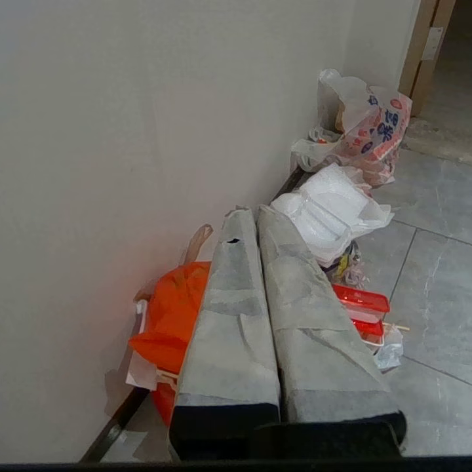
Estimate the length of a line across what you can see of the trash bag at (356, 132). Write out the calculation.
Actual size ≈ 24.8 cm
Endpoints: (319, 119), (399, 147)
Size in pixels = √((399 − 319)² + (147 − 119)²) = 85 px
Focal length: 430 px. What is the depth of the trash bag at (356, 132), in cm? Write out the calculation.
Distance from the camera = focal length × actual size ÷ size in pixels = 430 × 24.8 ÷ 85 = 125.5 cm
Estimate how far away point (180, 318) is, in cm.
60.5
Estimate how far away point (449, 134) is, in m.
1.479
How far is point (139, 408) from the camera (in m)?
0.832
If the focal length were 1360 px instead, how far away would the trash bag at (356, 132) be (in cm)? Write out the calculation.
Distance from the camera = focal length × actual size ÷ size in pixels = 1360 × 24.8 ÷ 85 = 396.8 cm
